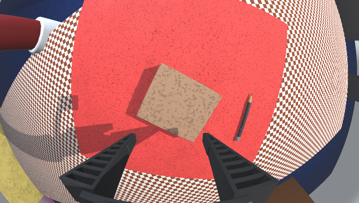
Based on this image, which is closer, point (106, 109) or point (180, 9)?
point (180, 9)

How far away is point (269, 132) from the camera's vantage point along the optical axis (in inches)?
9.20

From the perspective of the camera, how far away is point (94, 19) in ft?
0.545

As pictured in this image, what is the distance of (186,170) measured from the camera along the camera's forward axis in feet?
0.811

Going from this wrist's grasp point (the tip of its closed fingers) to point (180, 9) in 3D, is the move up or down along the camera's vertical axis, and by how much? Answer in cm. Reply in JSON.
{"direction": "up", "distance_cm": 18.5}

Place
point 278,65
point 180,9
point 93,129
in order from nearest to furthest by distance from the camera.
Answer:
point 180,9, point 278,65, point 93,129

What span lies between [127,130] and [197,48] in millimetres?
181

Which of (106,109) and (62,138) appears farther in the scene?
(62,138)

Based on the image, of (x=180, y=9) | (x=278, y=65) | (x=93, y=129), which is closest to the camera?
(x=180, y=9)

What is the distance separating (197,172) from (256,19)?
1.047 feet

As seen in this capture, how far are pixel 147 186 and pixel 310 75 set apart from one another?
48.4 cm

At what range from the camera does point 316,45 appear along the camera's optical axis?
0.181 metres

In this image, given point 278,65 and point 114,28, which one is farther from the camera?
point 278,65

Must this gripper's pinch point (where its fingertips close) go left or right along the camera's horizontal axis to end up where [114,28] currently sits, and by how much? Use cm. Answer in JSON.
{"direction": "left", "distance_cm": 9.4}

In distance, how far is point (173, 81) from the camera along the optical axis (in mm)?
166

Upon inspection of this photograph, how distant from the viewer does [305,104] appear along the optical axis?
220 millimetres

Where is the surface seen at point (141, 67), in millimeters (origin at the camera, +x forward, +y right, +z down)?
(193, -59, -53)

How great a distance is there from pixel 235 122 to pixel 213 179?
15.1 centimetres

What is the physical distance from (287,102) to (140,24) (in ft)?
1.057

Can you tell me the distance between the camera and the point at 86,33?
0.564 feet

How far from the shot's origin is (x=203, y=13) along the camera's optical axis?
0.172 metres

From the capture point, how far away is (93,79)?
0.639ft

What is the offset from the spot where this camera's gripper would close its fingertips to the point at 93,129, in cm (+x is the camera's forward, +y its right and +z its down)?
(7.5, -16.0, 1.5)

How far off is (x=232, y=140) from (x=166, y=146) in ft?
0.411

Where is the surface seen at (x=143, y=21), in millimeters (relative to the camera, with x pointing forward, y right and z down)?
(174, -56, -125)

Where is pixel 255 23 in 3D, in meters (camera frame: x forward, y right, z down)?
(0.175, 0.132, -0.136)

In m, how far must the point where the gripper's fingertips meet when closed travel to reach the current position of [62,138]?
0.301
